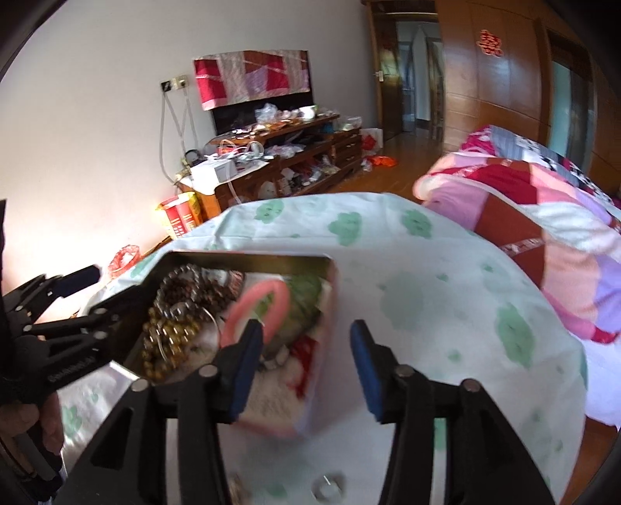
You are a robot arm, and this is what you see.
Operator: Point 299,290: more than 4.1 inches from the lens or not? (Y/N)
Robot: Y
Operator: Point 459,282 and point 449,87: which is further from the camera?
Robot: point 449,87
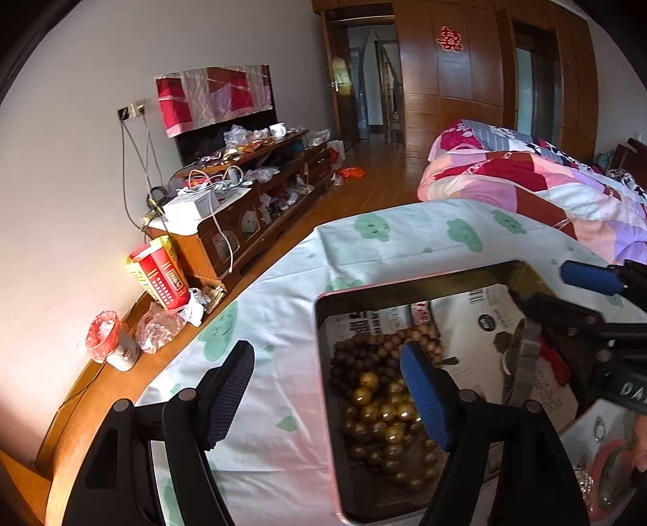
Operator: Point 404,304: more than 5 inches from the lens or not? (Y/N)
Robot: Y
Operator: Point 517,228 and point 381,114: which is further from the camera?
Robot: point 381,114
